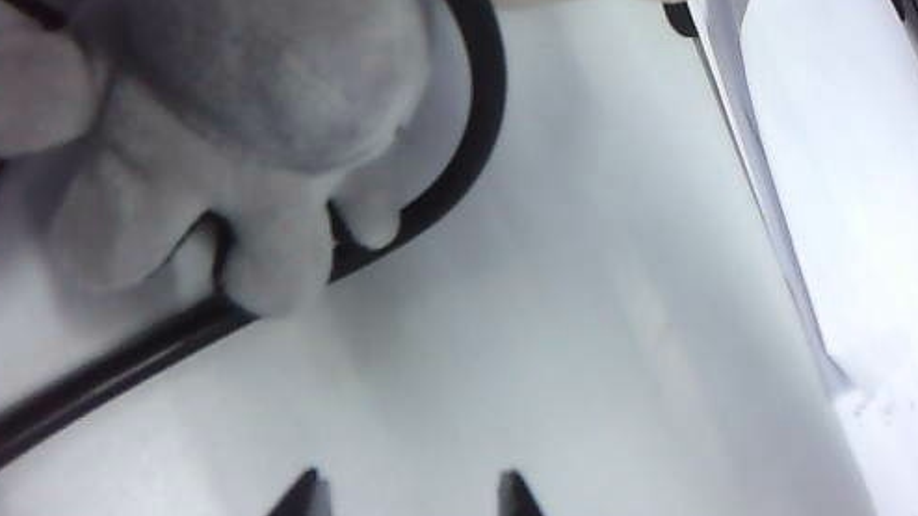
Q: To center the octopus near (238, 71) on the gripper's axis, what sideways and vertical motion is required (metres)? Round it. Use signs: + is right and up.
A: [-0.03, 0.03]
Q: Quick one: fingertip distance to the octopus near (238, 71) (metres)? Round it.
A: 0.07
